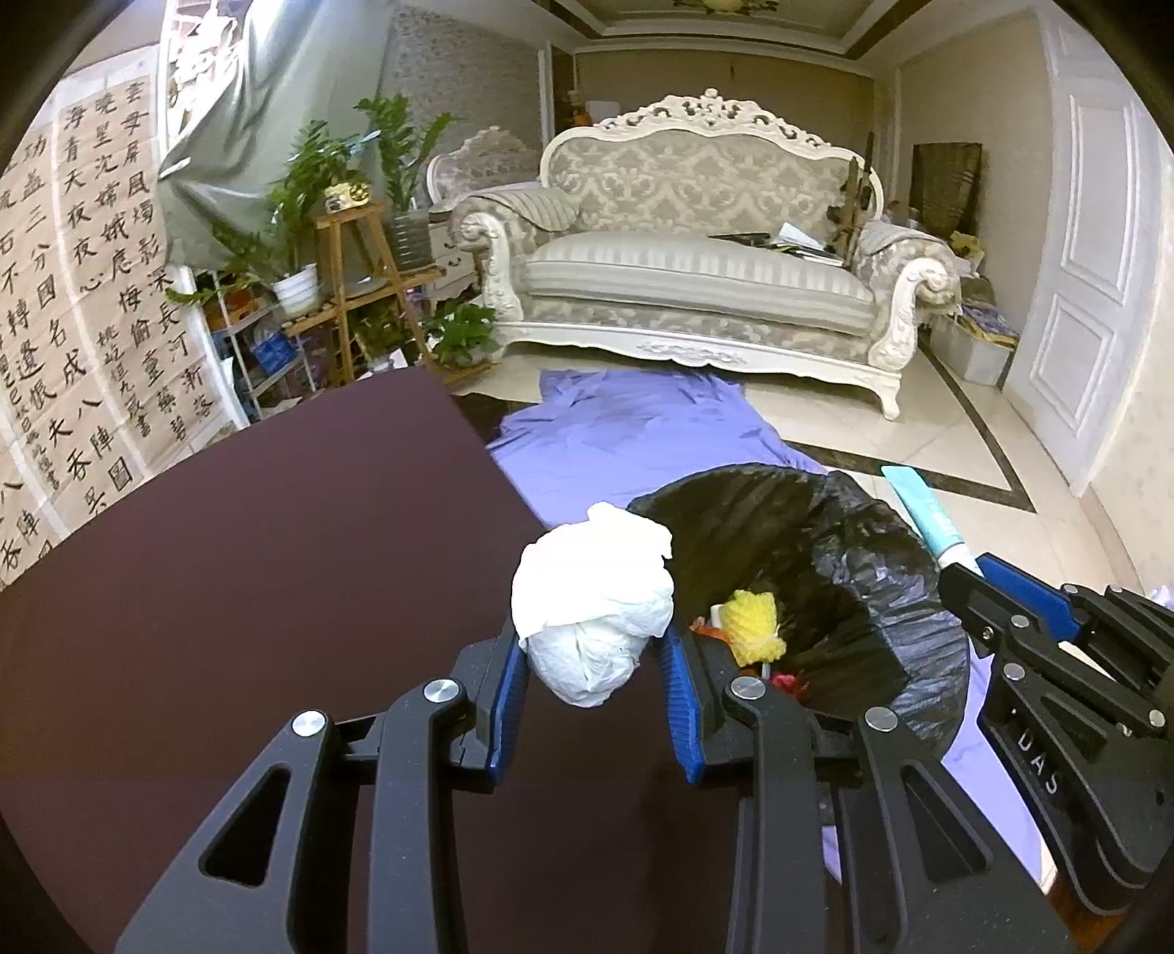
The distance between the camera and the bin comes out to 327 millimeters.
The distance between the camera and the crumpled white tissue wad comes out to 95 millimeters.
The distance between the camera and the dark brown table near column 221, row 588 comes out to 183 millimeters.
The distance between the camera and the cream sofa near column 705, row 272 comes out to 1299 millimeters.
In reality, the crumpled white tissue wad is 36 millimeters wide.
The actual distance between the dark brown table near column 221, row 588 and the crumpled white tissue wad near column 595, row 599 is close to 228 millimeters.
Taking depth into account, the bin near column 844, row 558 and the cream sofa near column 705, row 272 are 1252 millimeters apart.
